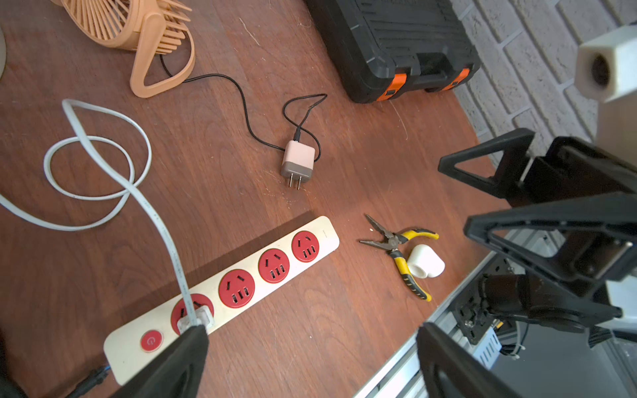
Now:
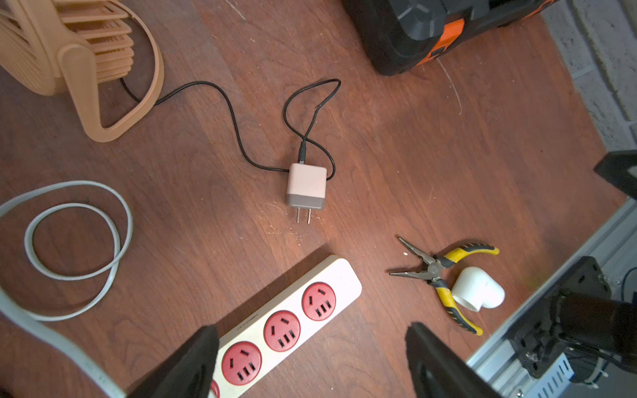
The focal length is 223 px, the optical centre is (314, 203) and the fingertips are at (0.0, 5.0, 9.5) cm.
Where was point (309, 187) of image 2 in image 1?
[301, 160]
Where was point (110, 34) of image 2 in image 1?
[177, 17]
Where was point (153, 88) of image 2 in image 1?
[186, 69]
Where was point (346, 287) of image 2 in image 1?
[327, 238]
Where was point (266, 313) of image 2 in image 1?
[261, 249]
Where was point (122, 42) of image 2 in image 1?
[181, 26]
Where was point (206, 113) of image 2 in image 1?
[223, 97]
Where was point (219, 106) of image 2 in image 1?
[234, 95]
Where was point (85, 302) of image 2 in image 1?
[89, 223]
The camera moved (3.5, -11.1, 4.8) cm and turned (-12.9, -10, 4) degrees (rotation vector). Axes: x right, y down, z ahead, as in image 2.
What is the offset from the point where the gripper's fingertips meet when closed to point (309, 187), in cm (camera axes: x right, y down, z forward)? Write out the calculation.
Same point in image 1: (301, 160)
Lens distortion: small
Corrected for the turn = (301, 160) rotated by (12.9, 10, -4) degrees = (336, 104)
Parallax in y = 104 - 187 = -83 px
Pixels from centre = 104 - 203 = -99 px
Depth = (focal length × move down - pixels from centre × move ahead) / parallax = (223 × (-11.1) - (-99) × 4.8) / (-83) = (-2475.3 - (-475.2)) / (-83) = -2000.1 / (-83) = 24.1 cm
Right of the camera = (x - centre x) × depth / focal length = (309 - 314) × 24.1 / 223 = -0.5 cm
Down from the camera = (y - centre y) × depth / focal length = (187 - 203) × 24.1 / 223 = -1.7 cm
Offset = (right, down, depth) - fingertips = (-0.5, -1.7, 24.1) - (0.0, 5.0, 9.5) = (-0.5, -6.7, 14.6) cm
Would closing now pinch that exact spot? no
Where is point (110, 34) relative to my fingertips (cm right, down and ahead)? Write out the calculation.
Same point in image 1: (177, 17)
Lens distortion: small, but non-square pixels can throw off triangulation
Depth ≈ 16.8 cm
Right of the camera ≈ -15.4 cm
Down from the camera ≈ -12.0 cm
Offset = (right, down, depth) - fingertips = (-15.4, -12.0, 16.8) - (0.0, 5.0, 9.5) = (-15.4, -17.0, 7.3) cm
Would closing now pinch that exact spot? no
